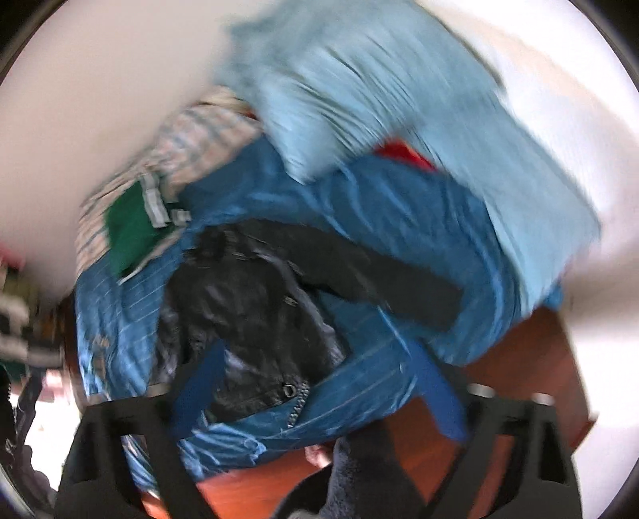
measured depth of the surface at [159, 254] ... 78 centimetres
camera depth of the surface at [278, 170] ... 87 centimetres
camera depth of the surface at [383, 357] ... 51 centimetres
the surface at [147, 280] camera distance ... 73 centimetres
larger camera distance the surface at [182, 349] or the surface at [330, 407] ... the surface at [182, 349]
